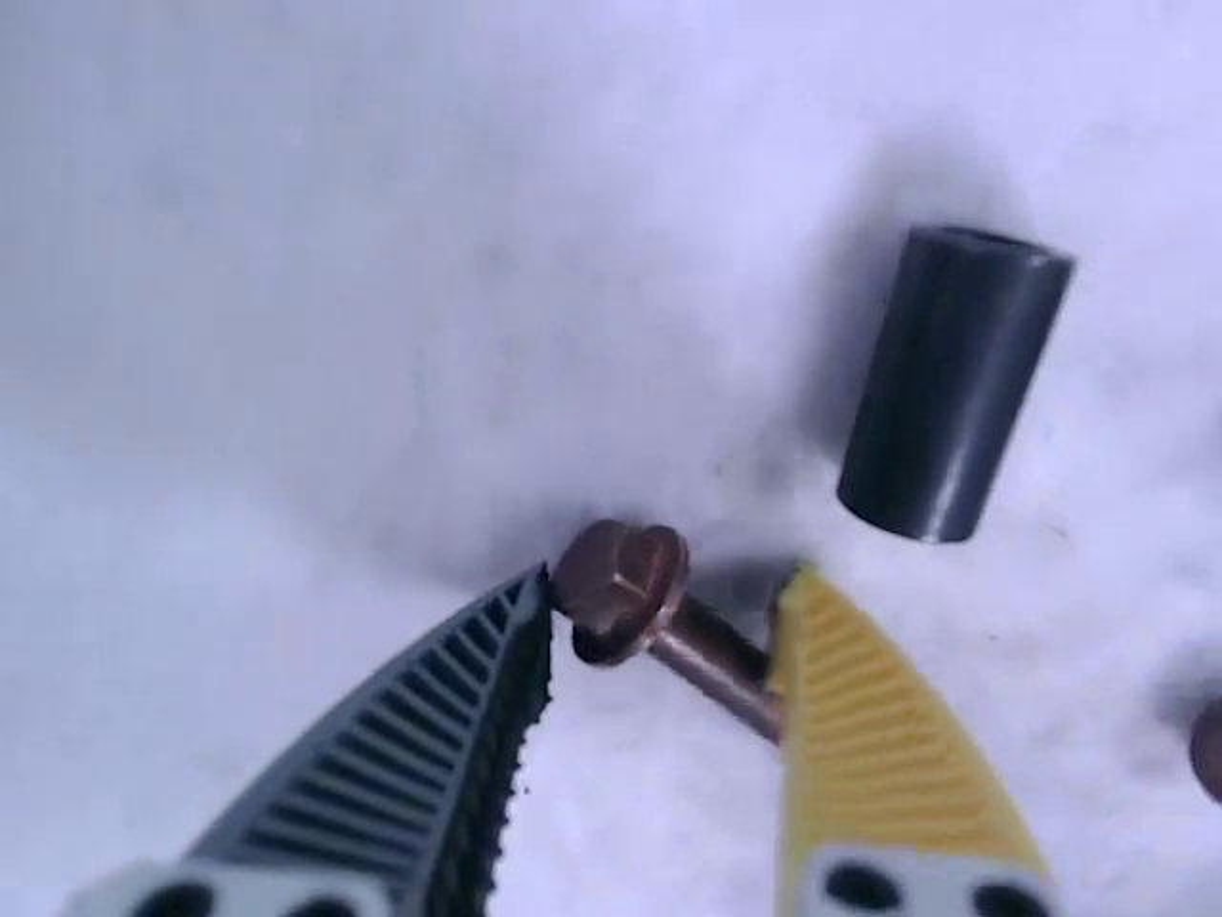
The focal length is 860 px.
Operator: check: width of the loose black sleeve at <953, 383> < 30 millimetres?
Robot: Yes
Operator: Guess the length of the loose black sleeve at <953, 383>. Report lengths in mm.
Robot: 37 millimetres
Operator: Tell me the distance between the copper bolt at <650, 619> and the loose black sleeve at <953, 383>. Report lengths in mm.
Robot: 47 millimetres
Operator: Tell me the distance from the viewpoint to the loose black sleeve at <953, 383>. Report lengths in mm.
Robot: 100 millimetres
